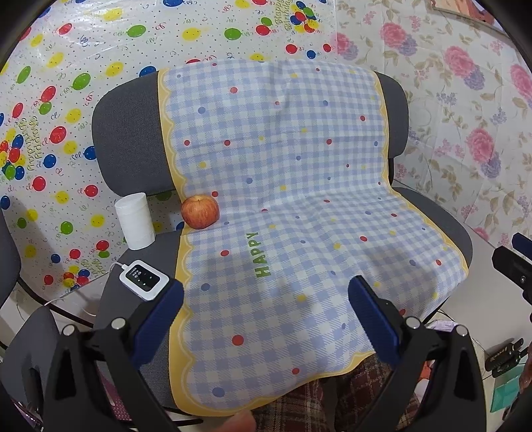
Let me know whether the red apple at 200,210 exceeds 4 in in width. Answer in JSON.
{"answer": false}
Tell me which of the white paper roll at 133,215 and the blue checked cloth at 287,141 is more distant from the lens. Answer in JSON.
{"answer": "blue checked cloth"}
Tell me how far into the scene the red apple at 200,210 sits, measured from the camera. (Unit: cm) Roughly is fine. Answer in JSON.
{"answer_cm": 40}
